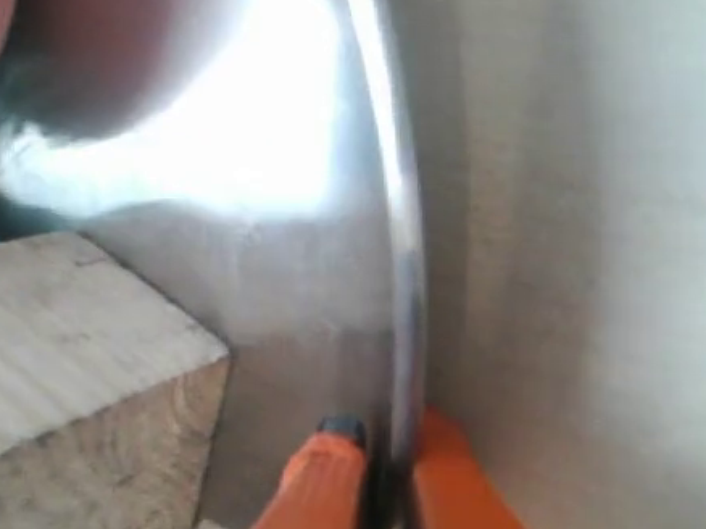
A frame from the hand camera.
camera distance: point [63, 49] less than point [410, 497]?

Nope.

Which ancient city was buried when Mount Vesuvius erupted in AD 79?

Pompeii

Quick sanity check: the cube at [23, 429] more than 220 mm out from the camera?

Nope.

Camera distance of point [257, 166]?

123 mm.

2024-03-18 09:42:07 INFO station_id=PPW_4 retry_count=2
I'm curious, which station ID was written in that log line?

PPW_4

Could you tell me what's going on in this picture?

It's a blurry close-up of orange gripper tips on either side of a shiny metal rim, with a wooden block off to the left.

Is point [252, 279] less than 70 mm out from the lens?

Nope.

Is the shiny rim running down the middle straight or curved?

Gently curved

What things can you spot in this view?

I can see a shiny metal object with a rim, a wooden block, orange gripper tips and a blurry dark red shape.

